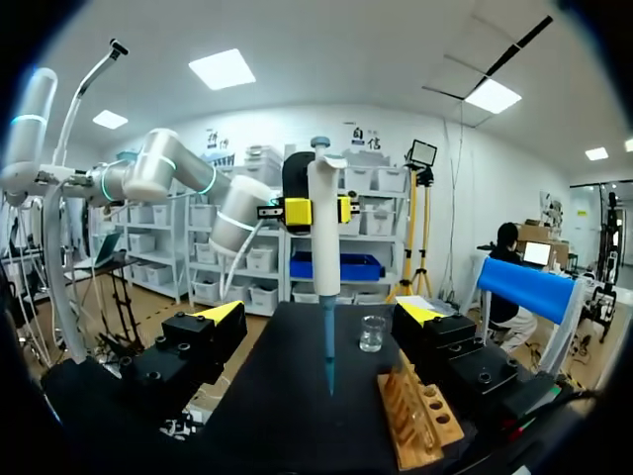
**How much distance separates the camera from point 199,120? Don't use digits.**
Two hundred forty-eight centimetres.

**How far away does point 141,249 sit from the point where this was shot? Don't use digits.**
Two hundred thirteen centimetres.

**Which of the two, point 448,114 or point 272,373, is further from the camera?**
Point 448,114.

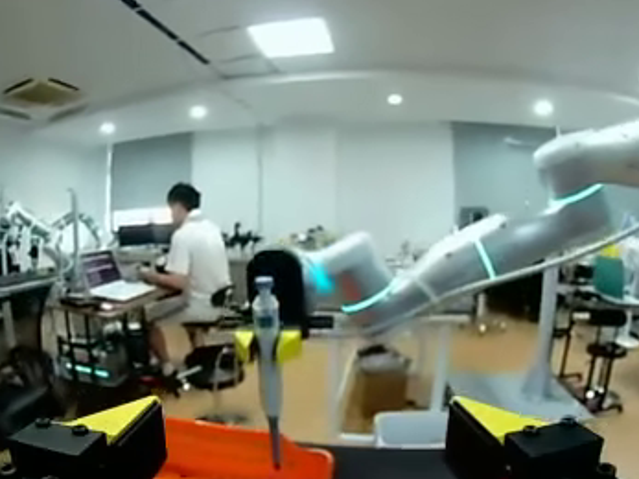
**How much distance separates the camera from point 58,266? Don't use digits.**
Two hundred thirty-three centimetres.

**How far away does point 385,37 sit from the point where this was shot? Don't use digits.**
Two hundred ninety-three centimetres.

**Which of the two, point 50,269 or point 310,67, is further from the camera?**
Point 310,67.

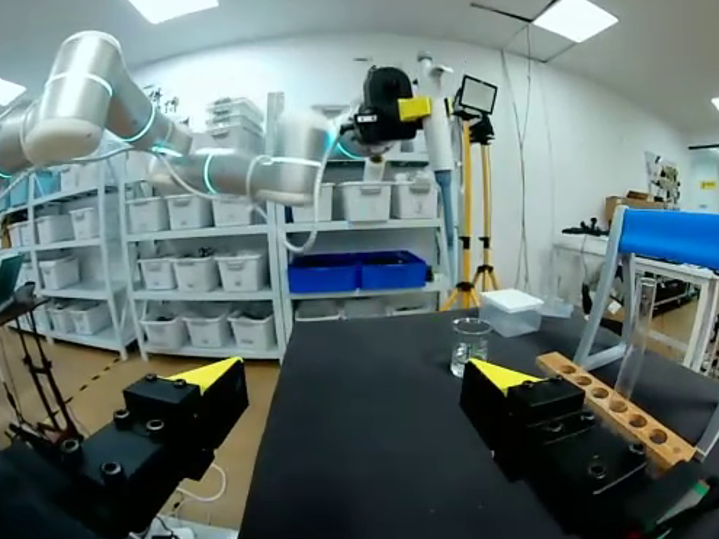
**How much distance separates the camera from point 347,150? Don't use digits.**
Fifty-three centimetres.

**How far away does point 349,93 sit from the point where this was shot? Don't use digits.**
Two hundred seventeen centimetres.

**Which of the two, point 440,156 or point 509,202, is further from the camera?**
Point 509,202.

